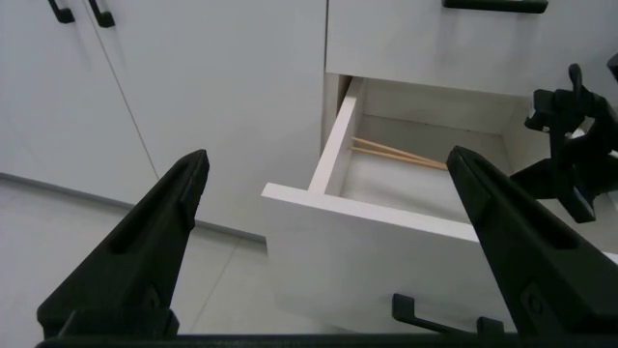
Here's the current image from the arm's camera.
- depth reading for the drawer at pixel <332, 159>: 384 millimeters
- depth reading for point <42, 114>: 678 millimeters
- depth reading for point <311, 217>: 284 millimeters
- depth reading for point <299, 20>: 418 millimeters
